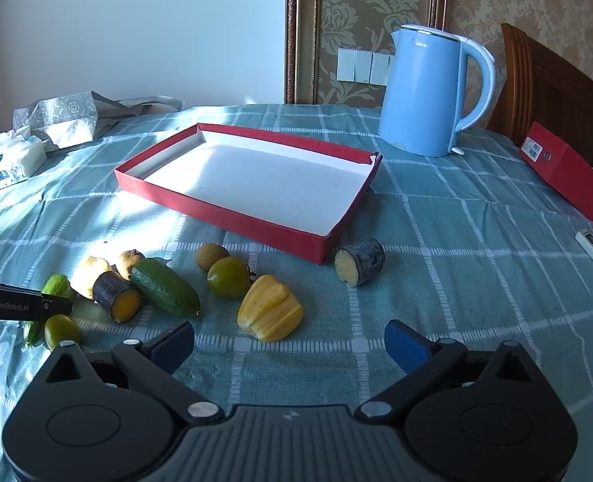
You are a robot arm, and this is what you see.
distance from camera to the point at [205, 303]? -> 23.7 centimetres or so.
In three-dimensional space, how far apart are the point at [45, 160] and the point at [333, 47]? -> I get 74.3 centimetres.
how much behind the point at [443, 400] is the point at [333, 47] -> Approximately 56.2 centimetres.
